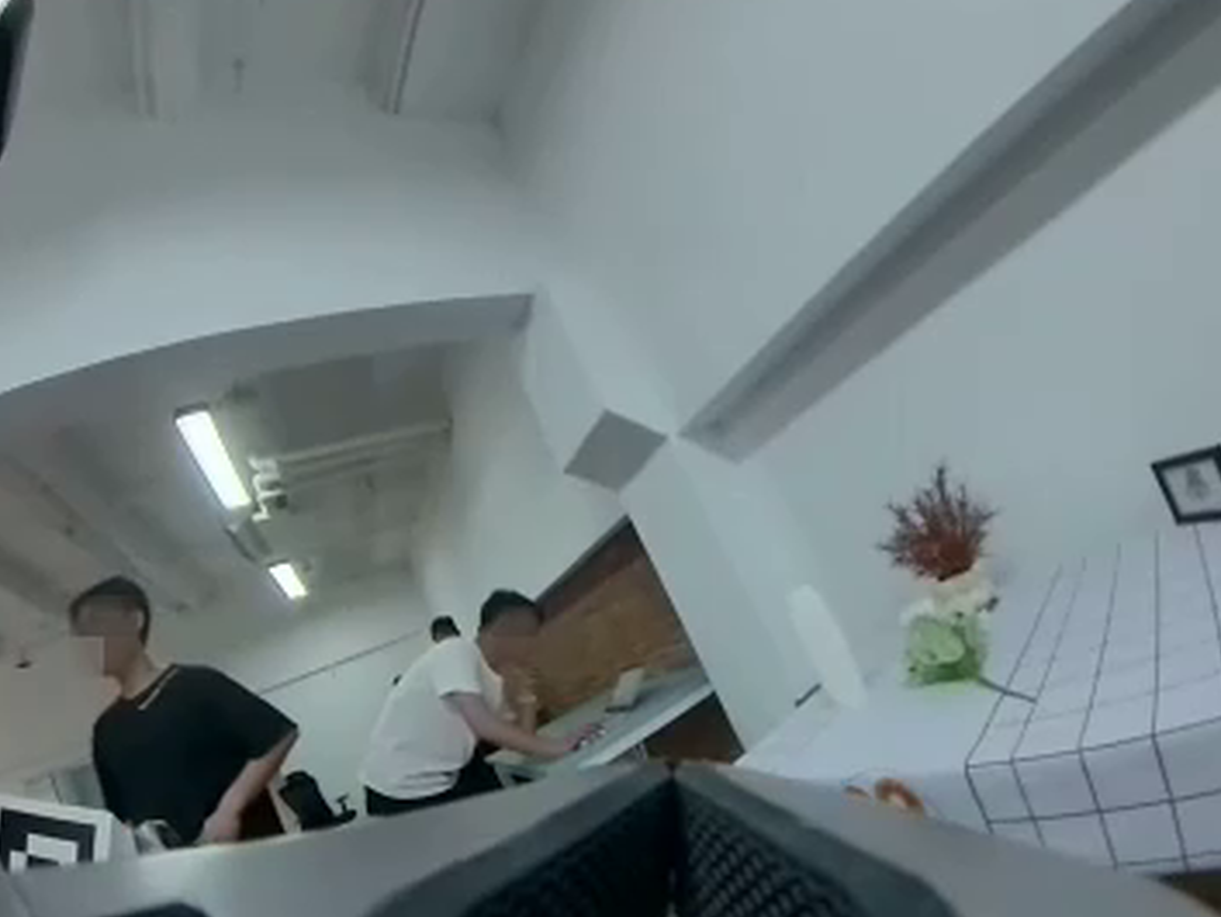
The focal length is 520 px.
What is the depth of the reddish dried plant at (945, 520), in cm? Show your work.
Physical size ≈ 18.3 cm
Endpoints: (903, 566), (969, 495)
Size in pixels = sqrt((969 - 903)^2 + (566 - 495)^2) = 97 px
Depth = focal length * physical size / size in pixels = 520 * 18.3 / 97 = 98.1 cm
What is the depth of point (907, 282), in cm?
105.3
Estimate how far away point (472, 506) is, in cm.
355.9
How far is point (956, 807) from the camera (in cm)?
47.6
